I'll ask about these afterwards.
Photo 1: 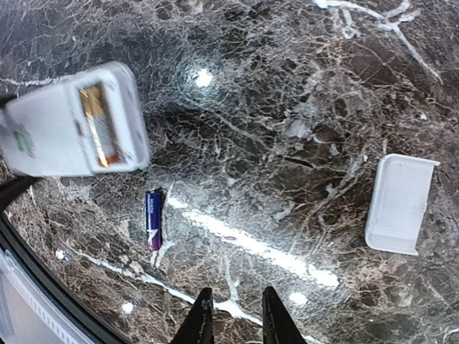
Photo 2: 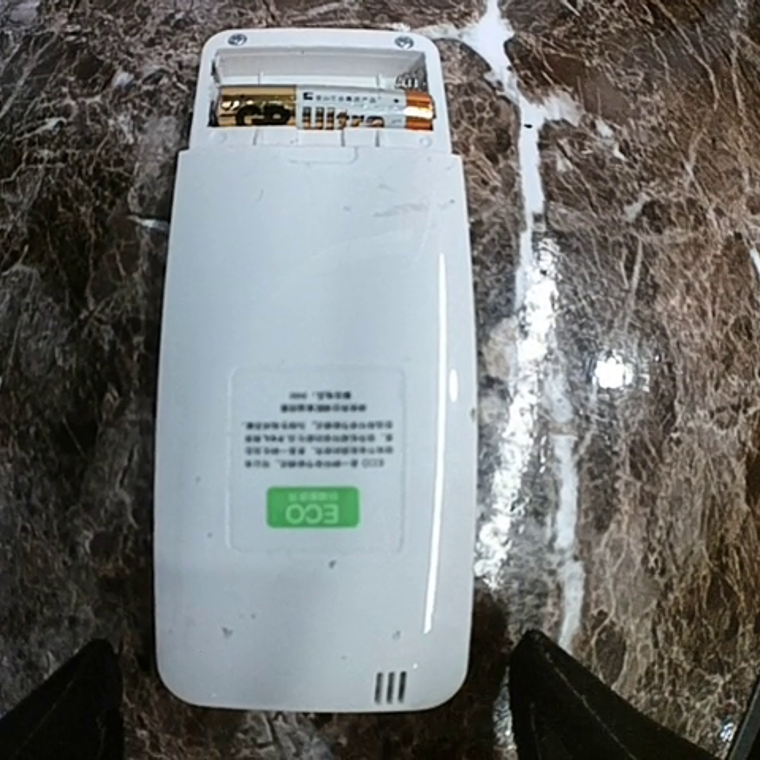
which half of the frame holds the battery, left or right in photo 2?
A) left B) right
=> A) left
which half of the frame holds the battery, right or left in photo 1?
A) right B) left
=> B) left
